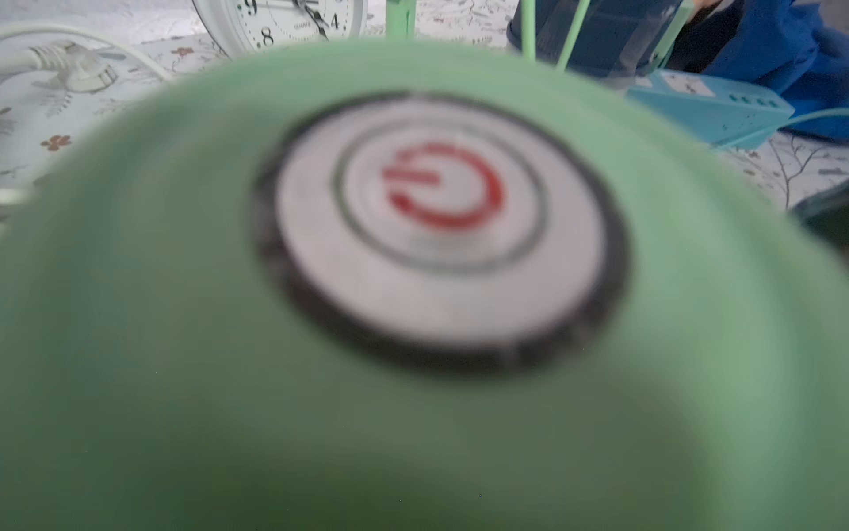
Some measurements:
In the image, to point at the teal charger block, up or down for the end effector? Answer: up
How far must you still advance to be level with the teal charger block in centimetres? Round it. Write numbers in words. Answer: nineteen centimetres
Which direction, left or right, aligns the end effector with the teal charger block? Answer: right
